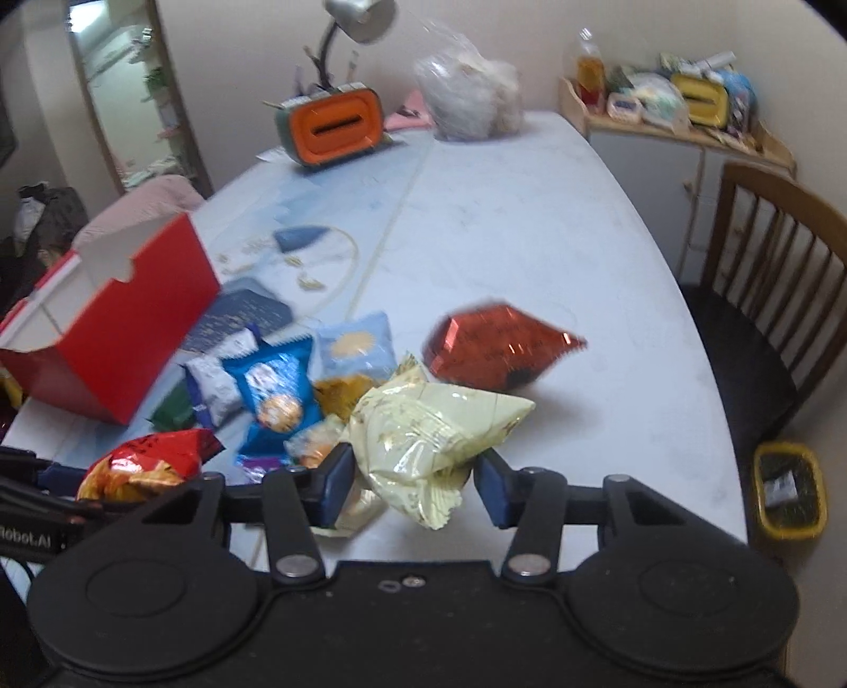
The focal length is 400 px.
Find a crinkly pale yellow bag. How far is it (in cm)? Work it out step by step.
Location: (429, 429)
Opposite edges: (378, 495), (460, 386)
Size in the image = sqrt((460 - 378)**2 + (495 - 386)**2) = 136 px
Actual size ~ 4.5 cm
Depth = focal length * actual size / size in the image = 400 * 4.5 / 136 = 13.2 cm
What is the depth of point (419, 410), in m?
0.129
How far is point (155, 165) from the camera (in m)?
3.039
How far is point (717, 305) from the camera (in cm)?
71.2
